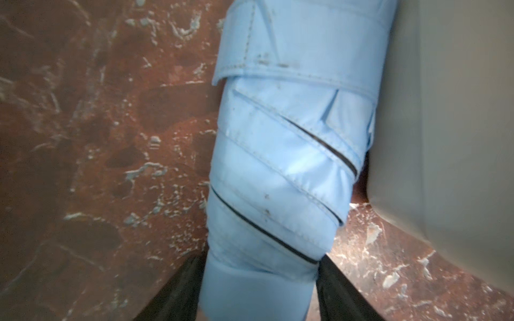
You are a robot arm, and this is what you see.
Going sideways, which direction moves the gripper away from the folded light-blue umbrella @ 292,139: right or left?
left

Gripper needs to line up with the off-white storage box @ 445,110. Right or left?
right

